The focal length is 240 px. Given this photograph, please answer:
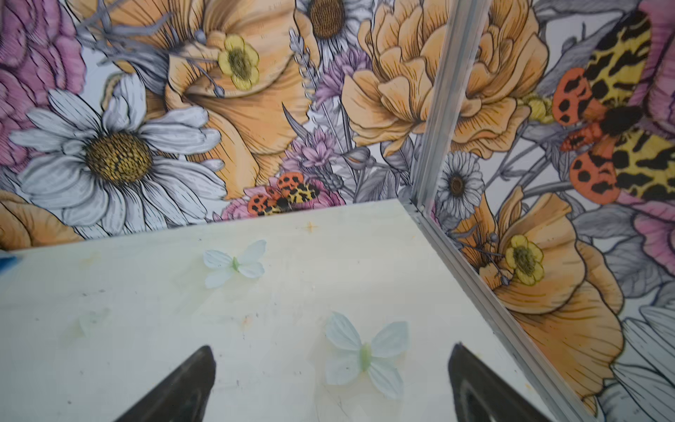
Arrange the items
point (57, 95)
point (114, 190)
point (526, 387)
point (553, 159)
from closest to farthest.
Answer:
1. point (526, 387)
2. point (553, 159)
3. point (57, 95)
4. point (114, 190)

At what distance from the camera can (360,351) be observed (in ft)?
0.928

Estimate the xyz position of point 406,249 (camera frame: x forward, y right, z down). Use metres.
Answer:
(0.405, 0.130, 0.044)

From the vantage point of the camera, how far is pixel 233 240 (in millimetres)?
432

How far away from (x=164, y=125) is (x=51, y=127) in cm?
15.3

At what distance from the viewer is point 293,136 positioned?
0.432 meters

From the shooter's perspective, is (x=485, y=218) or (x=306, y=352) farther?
(x=485, y=218)

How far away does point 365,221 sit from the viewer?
1.523 ft

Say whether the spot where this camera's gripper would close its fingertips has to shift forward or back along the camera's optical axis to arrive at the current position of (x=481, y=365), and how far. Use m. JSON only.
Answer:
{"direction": "back", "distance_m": 0.018}

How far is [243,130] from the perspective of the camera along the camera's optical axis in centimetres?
41.0

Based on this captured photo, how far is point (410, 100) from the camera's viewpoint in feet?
1.429

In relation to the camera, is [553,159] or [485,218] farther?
[485,218]

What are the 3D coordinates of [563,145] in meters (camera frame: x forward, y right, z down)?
(0.271, 0.266, -0.084)

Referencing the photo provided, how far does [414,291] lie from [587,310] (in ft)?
0.607

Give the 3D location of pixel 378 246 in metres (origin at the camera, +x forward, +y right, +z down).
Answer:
(0.413, 0.082, 0.040)

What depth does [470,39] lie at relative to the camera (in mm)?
365

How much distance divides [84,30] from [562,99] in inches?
23.21

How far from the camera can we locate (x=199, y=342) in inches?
11.61

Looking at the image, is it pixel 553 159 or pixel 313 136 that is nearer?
pixel 553 159

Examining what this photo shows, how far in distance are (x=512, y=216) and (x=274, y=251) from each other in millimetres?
373

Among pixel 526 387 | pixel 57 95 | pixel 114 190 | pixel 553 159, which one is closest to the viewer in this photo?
pixel 526 387

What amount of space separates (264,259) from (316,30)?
0.339 meters

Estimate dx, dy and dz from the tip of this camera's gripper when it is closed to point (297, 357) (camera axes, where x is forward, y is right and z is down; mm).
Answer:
(185, -39, 98)

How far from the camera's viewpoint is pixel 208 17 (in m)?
0.320

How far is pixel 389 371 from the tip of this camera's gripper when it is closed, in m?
0.214

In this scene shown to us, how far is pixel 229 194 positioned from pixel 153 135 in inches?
5.79

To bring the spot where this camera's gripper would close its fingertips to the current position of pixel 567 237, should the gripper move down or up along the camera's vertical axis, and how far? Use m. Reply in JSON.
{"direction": "up", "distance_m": 0.034}
